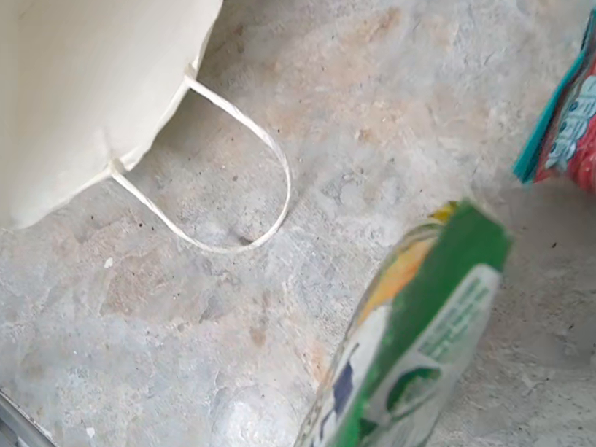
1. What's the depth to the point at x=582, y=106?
Estimated at 19.9 centimeters.
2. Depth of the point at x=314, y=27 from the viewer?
The camera is 30.6 centimeters from the point at x=314, y=27.
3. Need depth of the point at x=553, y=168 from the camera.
20.9 centimeters or so.
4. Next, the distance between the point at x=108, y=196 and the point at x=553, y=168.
approx 29.5 centimeters
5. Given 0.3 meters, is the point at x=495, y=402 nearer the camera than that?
yep
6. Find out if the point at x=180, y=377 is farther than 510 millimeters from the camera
nope
